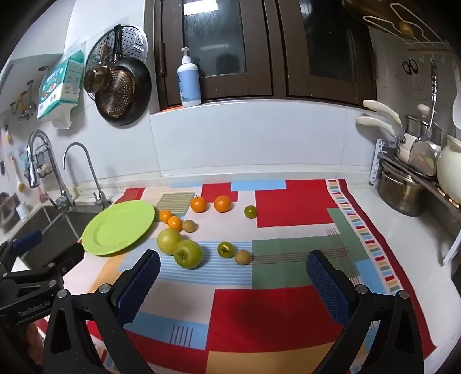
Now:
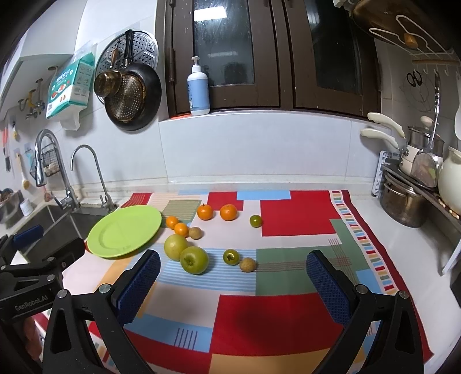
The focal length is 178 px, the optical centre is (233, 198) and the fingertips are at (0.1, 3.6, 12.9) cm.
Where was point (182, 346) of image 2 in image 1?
[178, 343]
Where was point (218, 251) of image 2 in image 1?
[213, 244]
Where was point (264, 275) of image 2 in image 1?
[260, 268]
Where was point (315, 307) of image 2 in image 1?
[313, 301]
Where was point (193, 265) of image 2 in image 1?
[186, 260]
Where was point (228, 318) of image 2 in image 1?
[224, 313]
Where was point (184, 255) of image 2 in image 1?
[177, 249]
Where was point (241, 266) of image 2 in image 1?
[236, 259]
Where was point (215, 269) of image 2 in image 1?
[210, 263]
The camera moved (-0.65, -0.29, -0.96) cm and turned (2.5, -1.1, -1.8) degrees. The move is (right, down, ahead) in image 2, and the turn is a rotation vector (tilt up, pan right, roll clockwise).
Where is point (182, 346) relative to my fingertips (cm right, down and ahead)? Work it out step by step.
Match in image 1: (178, 343)
Lens distortion: too large to triangulate
Depth by eye ≈ 16.9 cm
Right of the camera ≈ -6.7 cm
Down from the camera ≈ 19.9 cm
Offset = (right, down, depth) - fingertips = (-6.7, 19.9, 16.9) - (0.1, 3.6, 12.9) = (-6.8, 16.3, 4.0) cm
If I closed now, would that point be between the fingertips? no
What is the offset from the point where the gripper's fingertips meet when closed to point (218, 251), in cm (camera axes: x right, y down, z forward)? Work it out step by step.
Match in image 1: (213, 244)
Lens distortion: small
Without the rotation = (213, 244) rotated by (-2.5, 1.1, 1.8) degrees = (215, 252)
Shift in x = 215 - 218 = -3 px, too small to triangulate
Depth by eye ≈ 34.2 cm
Right of the camera ≈ -2.8 cm
Down from the camera ≈ 10.6 cm
Offset = (right, down, depth) - fingertips = (-2.8, 10.6, 34.2) - (0.1, 3.6, 12.9) = (-2.9, 7.0, 21.3) cm
If I closed now, would that point be between the fingertips? no
